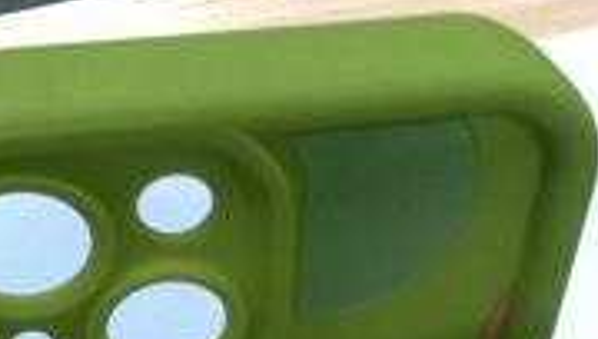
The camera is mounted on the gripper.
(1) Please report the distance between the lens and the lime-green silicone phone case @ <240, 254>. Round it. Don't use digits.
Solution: eight centimetres
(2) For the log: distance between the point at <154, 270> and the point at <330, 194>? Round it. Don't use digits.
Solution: two centimetres
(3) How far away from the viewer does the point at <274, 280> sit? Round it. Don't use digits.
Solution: eight centimetres
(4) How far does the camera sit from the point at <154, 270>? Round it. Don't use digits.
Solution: eight centimetres
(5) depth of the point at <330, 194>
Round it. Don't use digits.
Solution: eight centimetres
